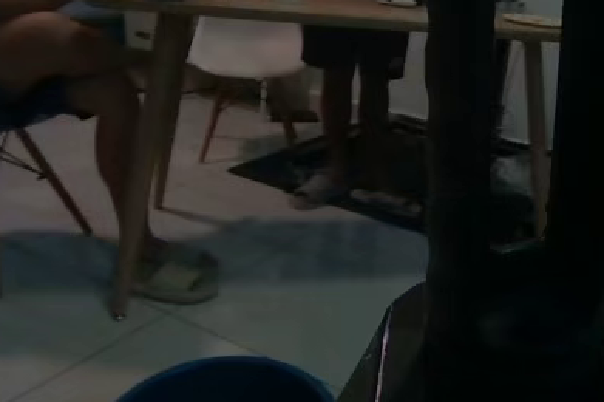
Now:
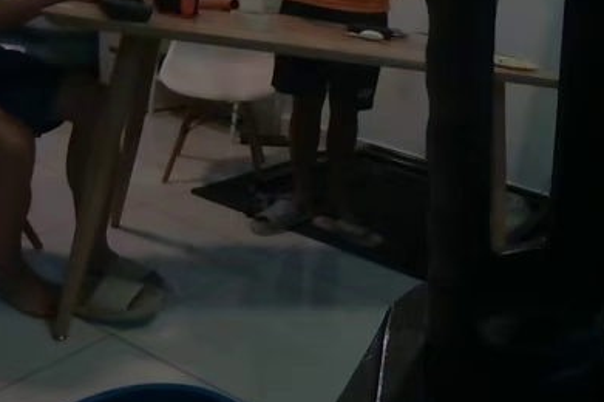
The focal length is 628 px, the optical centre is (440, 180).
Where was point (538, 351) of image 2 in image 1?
on the gripper
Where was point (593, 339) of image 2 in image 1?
on the gripper
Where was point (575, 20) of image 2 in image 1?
on the gripper
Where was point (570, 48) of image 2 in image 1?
on the gripper
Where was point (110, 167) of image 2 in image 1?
[154, 149]
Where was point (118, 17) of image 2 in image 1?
out of view
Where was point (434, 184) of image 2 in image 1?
on the gripper
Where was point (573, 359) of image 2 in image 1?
on the gripper
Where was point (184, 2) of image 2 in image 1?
out of view
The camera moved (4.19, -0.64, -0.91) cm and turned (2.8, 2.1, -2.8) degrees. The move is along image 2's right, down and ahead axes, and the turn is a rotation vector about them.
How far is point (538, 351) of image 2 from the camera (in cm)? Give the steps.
In image 1: it moves with the camera, so can't triangulate
Depth by eye ≈ 7.2 cm
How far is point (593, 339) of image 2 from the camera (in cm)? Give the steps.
In image 1: it moves with the camera, so can't triangulate
Depth by eye ≈ 7.4 cm
